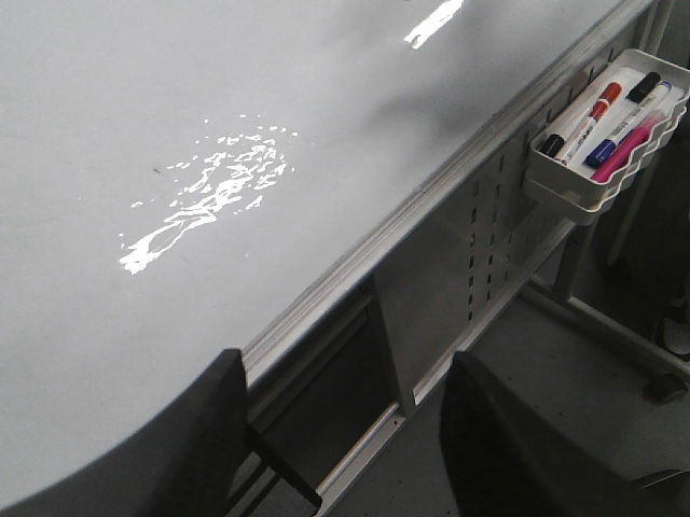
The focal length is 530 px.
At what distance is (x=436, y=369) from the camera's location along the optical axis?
707 mm

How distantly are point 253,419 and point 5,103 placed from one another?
27.7cm

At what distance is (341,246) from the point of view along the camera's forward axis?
32.0 centimetres

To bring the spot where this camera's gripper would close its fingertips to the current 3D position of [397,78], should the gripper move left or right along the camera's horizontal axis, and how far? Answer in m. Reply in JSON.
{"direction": "right", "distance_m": 0.033}

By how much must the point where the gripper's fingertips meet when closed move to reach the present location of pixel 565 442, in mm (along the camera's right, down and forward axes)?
(33, -2, -36)

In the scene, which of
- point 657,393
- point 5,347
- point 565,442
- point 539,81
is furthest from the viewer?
point 657,393

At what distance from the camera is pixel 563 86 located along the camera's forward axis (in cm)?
39.7

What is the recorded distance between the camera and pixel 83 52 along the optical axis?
0.840 ft

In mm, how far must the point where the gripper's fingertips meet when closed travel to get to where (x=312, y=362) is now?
333

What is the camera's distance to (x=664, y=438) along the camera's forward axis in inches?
39.60

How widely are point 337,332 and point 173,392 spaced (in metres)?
0.185

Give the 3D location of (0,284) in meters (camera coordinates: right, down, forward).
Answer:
(-0.154, 0.021, 0.240)

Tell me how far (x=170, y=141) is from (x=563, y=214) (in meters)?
0.432

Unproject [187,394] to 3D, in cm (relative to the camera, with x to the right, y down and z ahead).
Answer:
(-2.6, 2.6, 8.9)

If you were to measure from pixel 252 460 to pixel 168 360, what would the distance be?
0.188 meters

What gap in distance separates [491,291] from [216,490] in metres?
0.665

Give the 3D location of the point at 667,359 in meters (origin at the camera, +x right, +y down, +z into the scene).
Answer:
(0.617, 0.234, 1.027)

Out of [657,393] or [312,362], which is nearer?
[312,362]

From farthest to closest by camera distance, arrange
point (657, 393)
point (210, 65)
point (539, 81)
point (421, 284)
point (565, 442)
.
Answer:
point (657, 393) → point (421, 284) → point (539, 81) → point (210, 65) → point (565, 442)

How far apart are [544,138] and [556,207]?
7.3cm

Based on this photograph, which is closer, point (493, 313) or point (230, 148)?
point (230, 148)

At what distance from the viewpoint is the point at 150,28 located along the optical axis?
27.0 cm

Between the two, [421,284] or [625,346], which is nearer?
[421,284]

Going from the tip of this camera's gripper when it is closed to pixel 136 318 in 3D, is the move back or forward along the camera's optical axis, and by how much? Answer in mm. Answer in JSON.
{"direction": "forward", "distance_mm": 150}

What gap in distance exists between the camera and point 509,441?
79 millimetres

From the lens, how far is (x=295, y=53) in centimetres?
30.6

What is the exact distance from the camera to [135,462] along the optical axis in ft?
0.233
